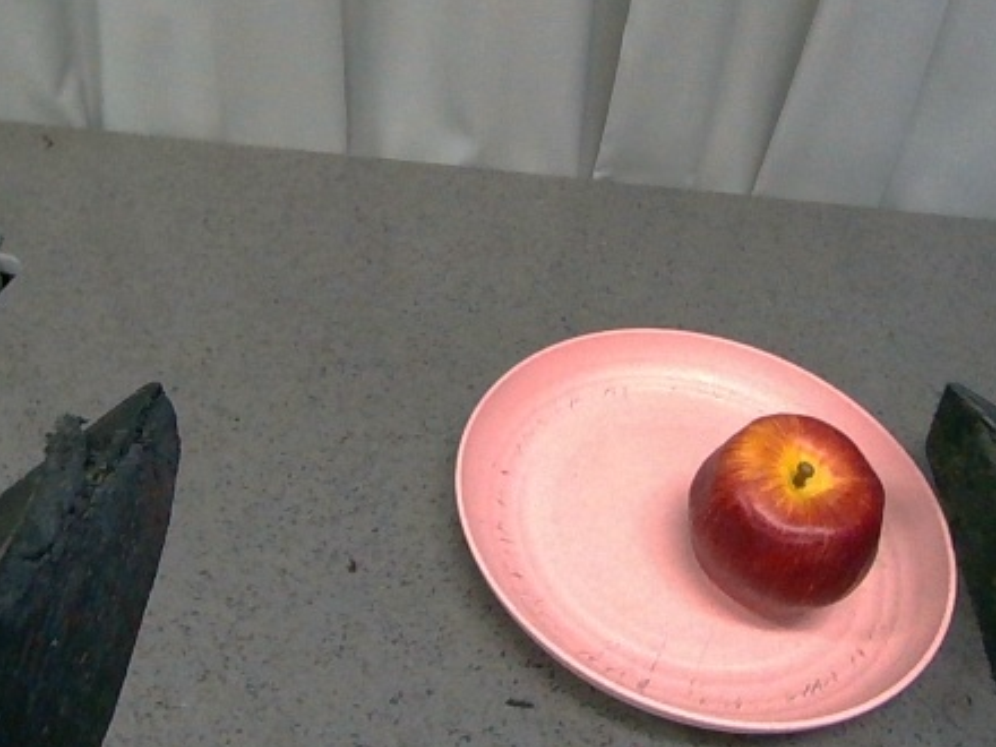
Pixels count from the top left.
- sideways move needed to align with the apple near (788, 510)?
A. left 12 cm
B. right 12 cm
- B
- Given the gripper's current pointing direction, how far ahead of the fingertips is the apple near (788, 510)?
A. 55 cm
B. 18 cm
C. 32 cm
- B
